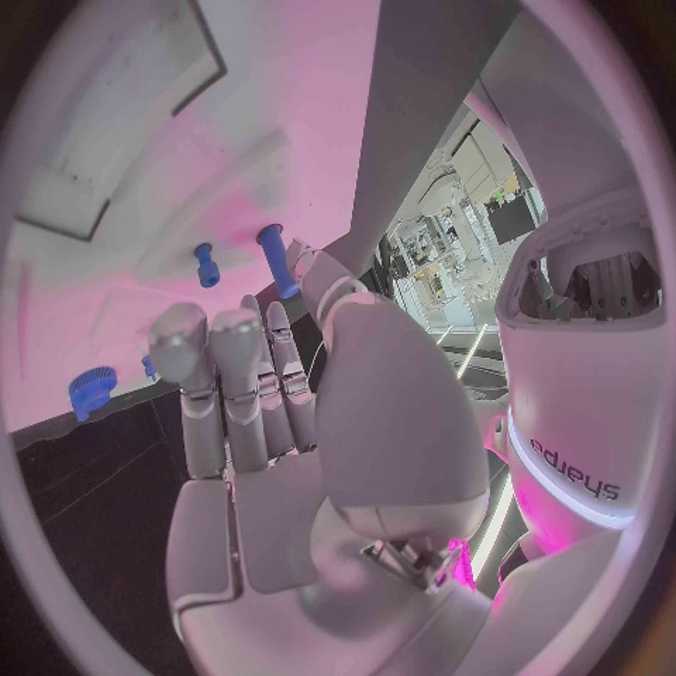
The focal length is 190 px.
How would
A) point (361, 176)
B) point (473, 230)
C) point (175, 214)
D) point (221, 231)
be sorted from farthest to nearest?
point (473, 230) → point (361, 176) → point (221, 231) → point (175, 214)

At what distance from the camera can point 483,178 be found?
1234mm

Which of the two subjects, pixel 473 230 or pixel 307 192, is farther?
pixel 473 230

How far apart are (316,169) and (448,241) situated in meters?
3.339

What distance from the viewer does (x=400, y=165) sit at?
15.3cm

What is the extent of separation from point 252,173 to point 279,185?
0.87 inches

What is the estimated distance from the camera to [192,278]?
0.379 ft

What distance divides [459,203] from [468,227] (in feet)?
0.984

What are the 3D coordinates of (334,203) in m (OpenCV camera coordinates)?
(0.003, -0.097, 0.156)

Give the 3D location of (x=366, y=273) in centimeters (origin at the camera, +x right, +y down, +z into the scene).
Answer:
(13.5, -19.2, 70.1)

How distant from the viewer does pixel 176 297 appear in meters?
0.119

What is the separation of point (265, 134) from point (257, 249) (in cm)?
8.5

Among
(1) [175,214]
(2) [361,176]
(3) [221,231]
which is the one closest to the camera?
(1) [175,214]

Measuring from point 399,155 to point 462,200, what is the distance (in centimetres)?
282.4

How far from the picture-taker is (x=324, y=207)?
5.99 inches

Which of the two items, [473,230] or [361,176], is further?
[473,230]

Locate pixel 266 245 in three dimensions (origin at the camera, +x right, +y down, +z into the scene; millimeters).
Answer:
(-45, -51, 123)

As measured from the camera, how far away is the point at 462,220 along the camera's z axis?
2101mm

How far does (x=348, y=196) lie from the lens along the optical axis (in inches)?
6.23

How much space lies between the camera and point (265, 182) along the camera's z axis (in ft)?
0.298

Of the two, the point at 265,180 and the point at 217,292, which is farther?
the point at 217,292

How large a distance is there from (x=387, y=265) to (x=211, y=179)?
61.9cm

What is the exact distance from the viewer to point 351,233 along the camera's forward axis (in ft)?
0.801
